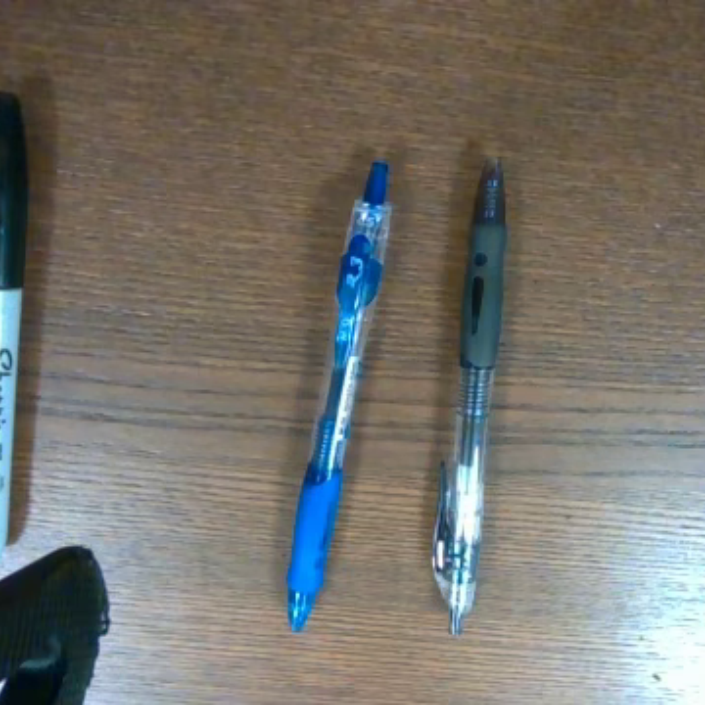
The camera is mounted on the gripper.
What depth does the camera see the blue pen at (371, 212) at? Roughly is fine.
170 mm
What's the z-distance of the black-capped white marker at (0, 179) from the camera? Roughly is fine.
164 mm
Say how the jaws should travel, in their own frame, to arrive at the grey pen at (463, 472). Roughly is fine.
14 mm right; 43 mm down; 85 mm forward
